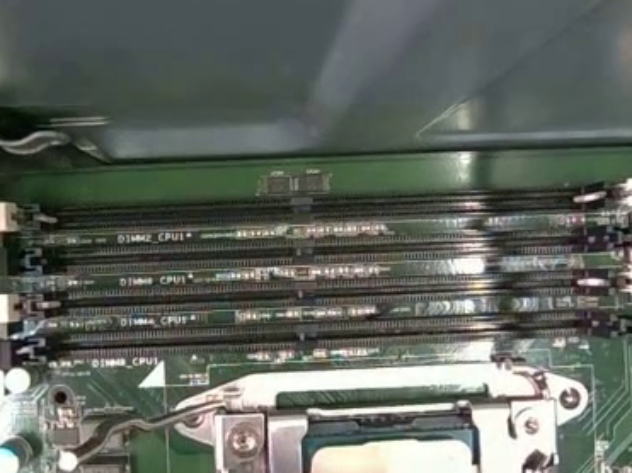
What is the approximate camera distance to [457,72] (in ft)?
0.379

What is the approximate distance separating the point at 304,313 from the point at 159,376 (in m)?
0.039

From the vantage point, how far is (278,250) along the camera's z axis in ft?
0.544

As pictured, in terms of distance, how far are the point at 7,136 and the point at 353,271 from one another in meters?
0.085

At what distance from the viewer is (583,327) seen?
6.83 inches

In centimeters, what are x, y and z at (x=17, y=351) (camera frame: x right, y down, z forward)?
(-6.6, 2.5, 14.2)

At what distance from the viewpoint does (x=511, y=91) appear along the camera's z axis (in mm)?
128

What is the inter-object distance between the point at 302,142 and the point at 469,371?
6.9 centimetres

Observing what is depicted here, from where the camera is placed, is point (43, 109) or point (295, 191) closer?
point (43, 109)

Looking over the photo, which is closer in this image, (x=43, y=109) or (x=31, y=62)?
(x=31, y=62)

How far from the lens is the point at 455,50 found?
105 mm

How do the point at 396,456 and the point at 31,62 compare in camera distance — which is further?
the point at 396,456

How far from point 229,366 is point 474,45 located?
9.6cm

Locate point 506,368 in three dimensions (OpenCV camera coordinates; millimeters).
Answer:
(47, 33, 171)

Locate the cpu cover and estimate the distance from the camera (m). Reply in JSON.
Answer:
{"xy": [270, 458], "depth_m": 0.157}

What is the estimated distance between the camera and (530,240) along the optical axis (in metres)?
0.174

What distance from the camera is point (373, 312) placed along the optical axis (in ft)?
0.552

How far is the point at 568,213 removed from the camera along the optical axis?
175 millimetres
